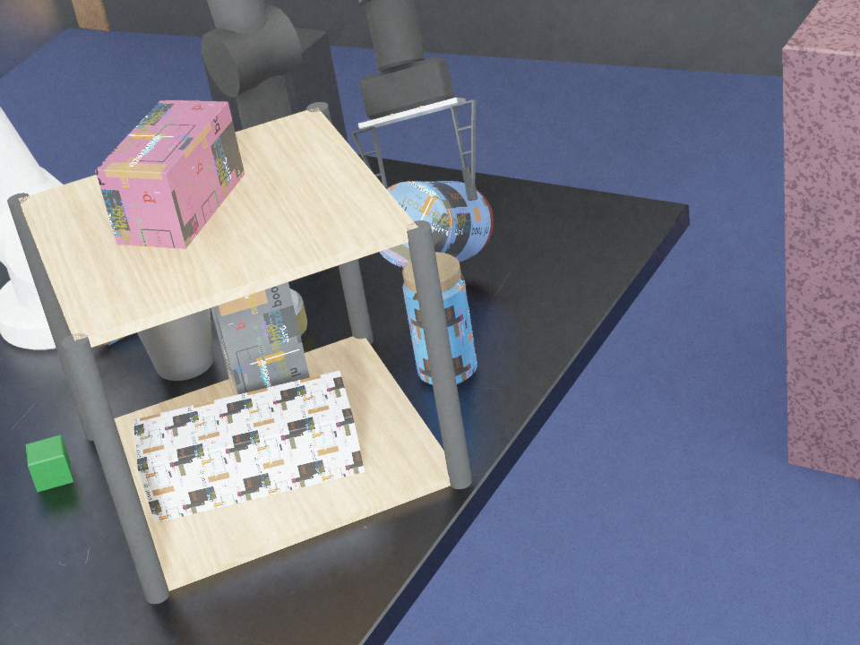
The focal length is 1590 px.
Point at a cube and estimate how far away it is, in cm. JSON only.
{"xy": [49, 463], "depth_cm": 152.5}
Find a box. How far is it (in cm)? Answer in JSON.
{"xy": [171, 174], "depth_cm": 130.0}
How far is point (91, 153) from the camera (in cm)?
423.6
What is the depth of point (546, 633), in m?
2.582
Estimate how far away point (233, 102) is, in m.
2.853
